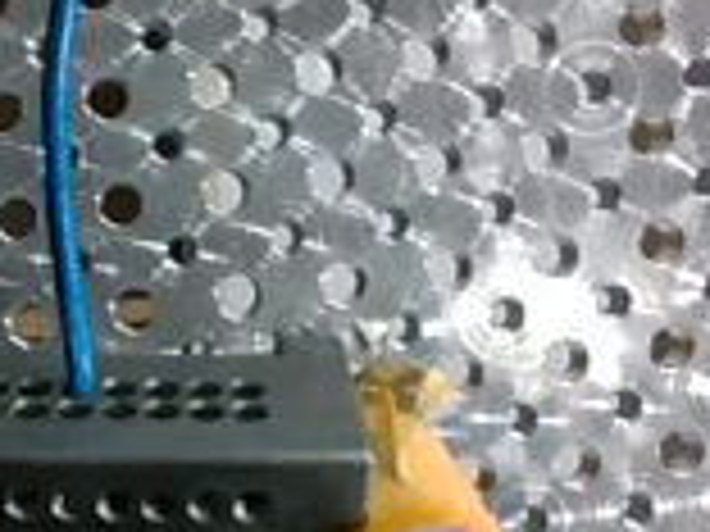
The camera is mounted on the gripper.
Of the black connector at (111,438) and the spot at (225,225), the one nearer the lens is the black connector at (111,438).
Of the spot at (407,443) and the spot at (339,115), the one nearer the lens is the spot at (407,443).
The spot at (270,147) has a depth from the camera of 261 millimeters.
